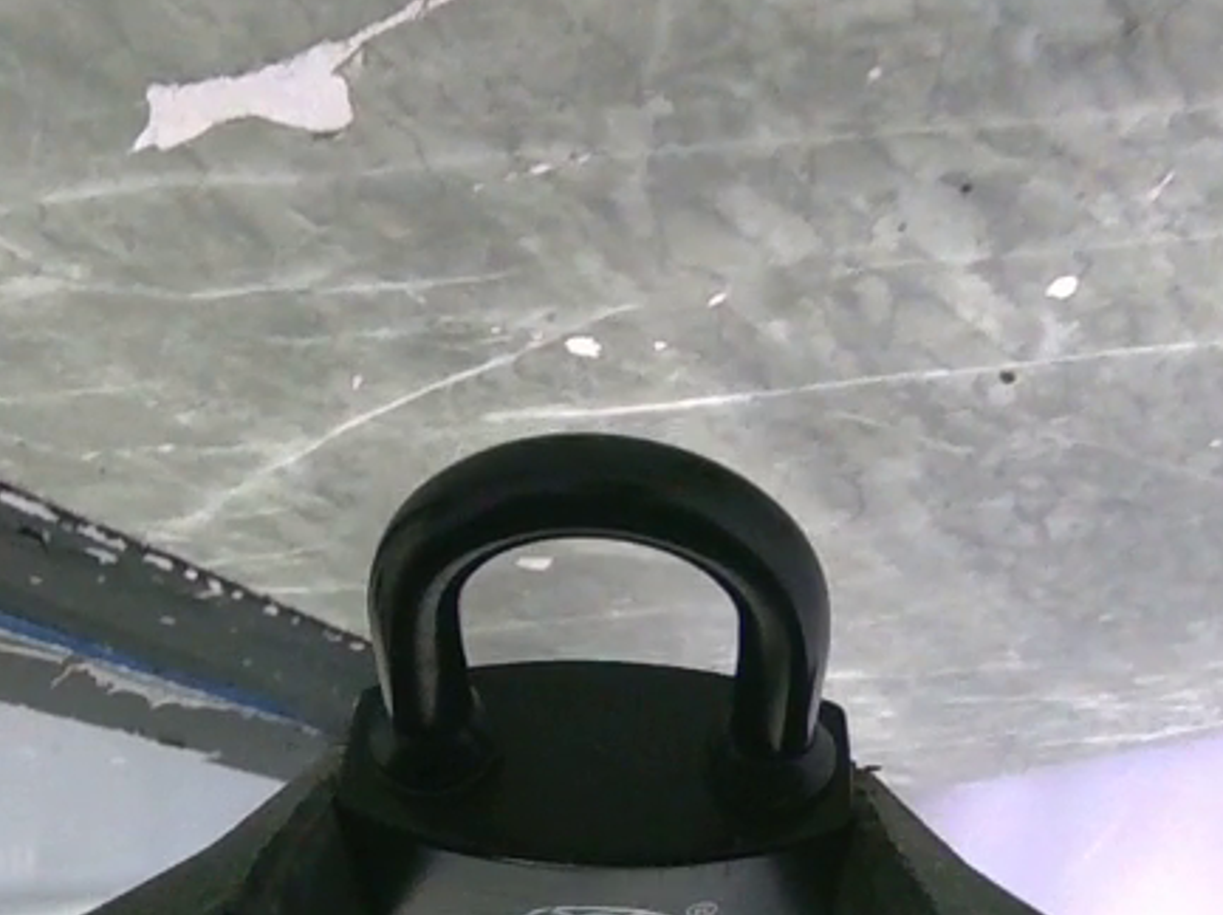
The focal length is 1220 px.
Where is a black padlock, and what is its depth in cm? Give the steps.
Pixel: (594, 803)
Edges: (348, 748), (845, 748)
Size in the image = 845 - 348 = 497 px
True size: about 5.5 cm
Distance from the camera = focal length * true size / size in the image = 1220 * 5.5 / 497 = 13.5 cm
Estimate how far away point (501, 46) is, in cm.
17.1
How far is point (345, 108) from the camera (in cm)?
17.9
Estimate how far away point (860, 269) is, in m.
0.229
